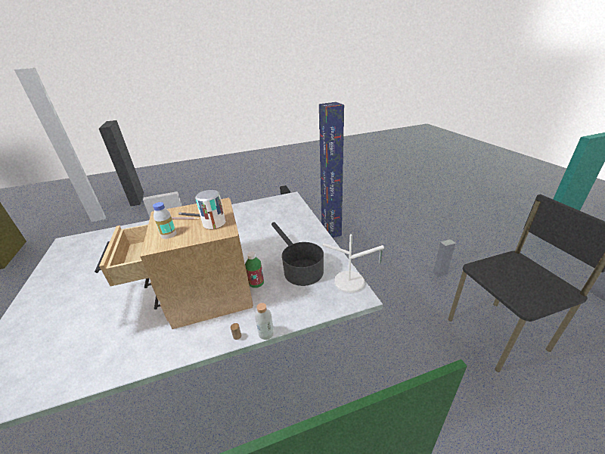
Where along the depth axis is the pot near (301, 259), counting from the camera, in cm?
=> 130.6 cm.
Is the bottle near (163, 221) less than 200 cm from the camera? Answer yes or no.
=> Yes.
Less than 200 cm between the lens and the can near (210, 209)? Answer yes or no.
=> Yes.
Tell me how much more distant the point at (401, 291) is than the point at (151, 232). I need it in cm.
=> 127.0 cm.
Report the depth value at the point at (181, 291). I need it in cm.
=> 96.0 cm.
